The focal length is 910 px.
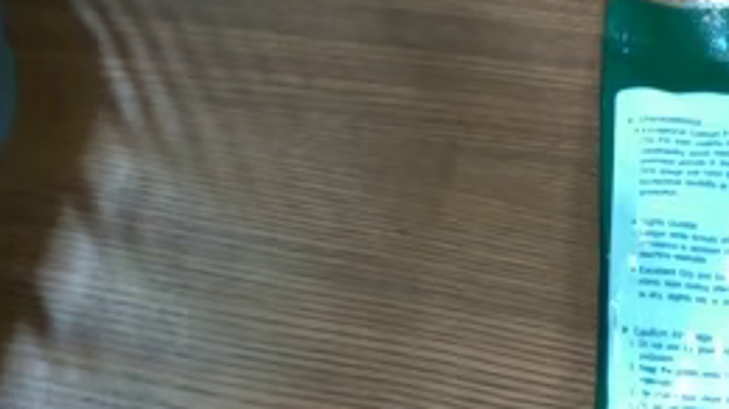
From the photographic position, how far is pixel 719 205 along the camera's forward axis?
265 millimetres

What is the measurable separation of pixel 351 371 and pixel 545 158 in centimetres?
9.0

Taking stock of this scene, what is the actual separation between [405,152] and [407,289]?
0.147ft

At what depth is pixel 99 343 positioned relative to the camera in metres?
0.283

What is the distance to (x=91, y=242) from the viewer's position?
11.55 inches

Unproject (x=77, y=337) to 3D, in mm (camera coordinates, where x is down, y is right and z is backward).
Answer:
(38, -81, -285)

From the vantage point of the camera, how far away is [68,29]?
0.318m

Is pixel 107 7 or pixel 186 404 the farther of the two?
pixel 107 7

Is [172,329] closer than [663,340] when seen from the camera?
No

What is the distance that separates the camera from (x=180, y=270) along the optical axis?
28.8 centimetres

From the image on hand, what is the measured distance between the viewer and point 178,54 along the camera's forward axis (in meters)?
0.312

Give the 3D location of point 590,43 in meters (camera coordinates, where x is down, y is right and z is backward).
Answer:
(-0.055, 0.077, -0.302)

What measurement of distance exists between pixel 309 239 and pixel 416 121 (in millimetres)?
51

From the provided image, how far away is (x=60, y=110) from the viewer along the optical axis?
1.012 ft

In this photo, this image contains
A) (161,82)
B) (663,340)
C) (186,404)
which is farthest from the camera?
(161,82)

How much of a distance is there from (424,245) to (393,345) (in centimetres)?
3.2

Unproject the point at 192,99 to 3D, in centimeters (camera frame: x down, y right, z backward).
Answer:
(-3.4, -5.3, -30.6)

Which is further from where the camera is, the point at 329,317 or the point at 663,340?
the point at 329,317

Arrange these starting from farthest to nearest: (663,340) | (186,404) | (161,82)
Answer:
(161,82), (186,404), (663,340)

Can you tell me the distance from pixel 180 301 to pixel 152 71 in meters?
0.077

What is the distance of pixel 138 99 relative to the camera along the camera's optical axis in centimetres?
30.8

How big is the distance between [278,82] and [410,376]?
105mm

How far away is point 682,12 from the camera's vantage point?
30.1cm
